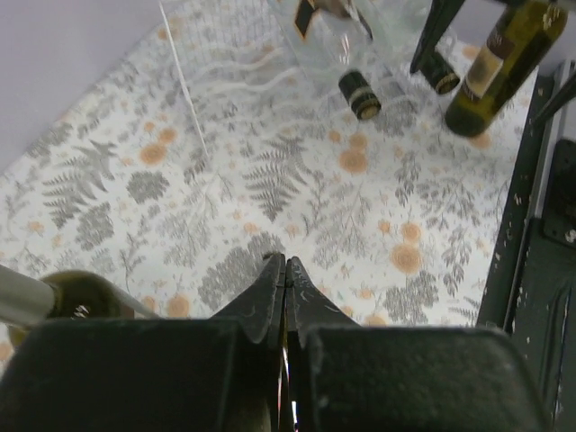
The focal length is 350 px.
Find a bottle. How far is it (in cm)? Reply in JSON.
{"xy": [526, 29], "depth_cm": 41.7}
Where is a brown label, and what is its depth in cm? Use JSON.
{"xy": [499, 47], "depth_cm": 44.6}
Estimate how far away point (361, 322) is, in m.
0.442
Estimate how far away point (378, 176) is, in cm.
54.2
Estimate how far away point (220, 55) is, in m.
0.656
